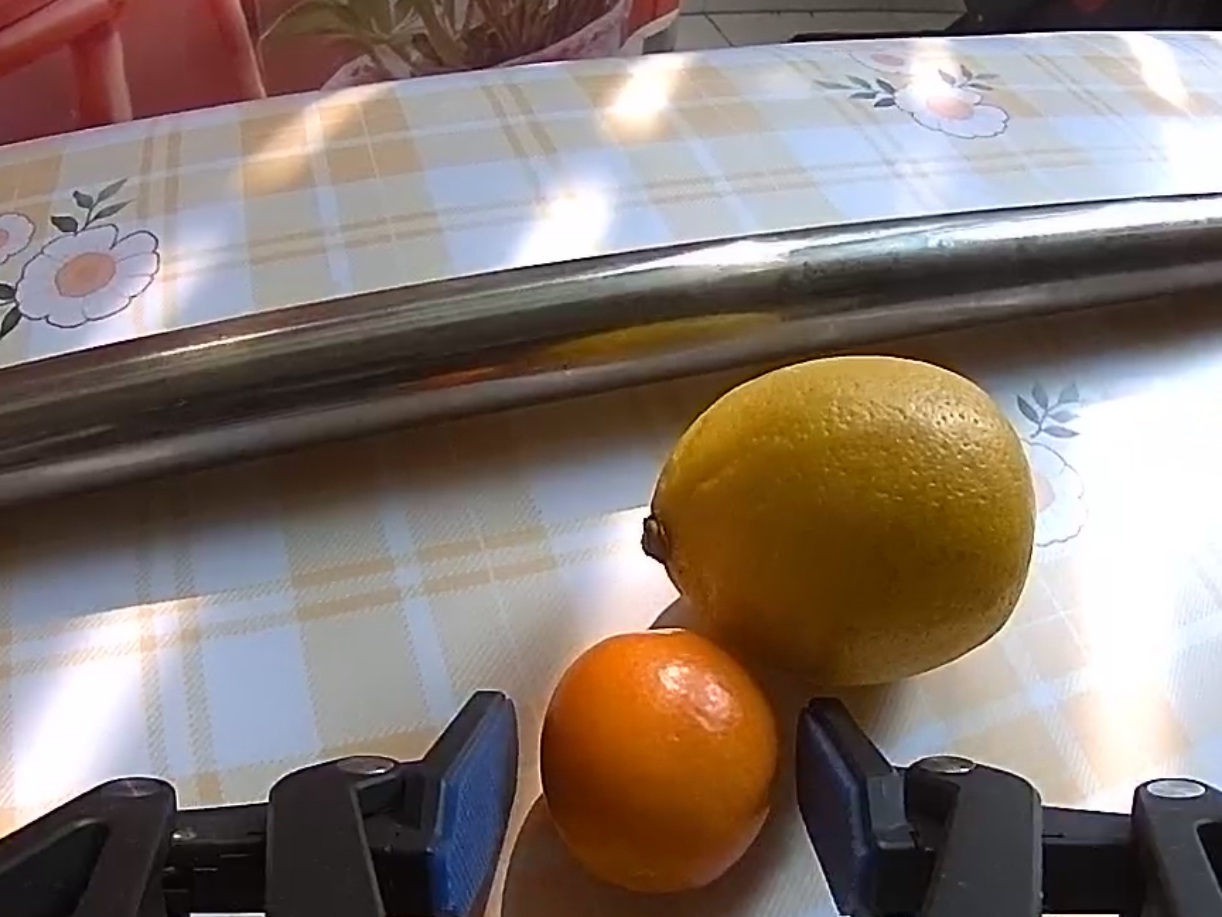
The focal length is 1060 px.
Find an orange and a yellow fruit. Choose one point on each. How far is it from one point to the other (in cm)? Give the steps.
Orange: at (658, 752), depth ≈ 14.3 cm
Yellow fruit: at (839, 515), depth ≈ 15.7 cm
Offset across the image ≈ 4.2 cm
Depth offset = 15.7 − 14.3 = 1.4 cm
Straight-line distance = √(offset across the image² + depth offset²) = √(4.2² + 1.4²) = 4.4 cm
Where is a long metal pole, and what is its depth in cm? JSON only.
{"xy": [265, 382], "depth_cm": 18.9}
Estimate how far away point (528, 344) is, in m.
0.205
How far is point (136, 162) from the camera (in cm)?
27.4
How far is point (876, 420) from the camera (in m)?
0.161
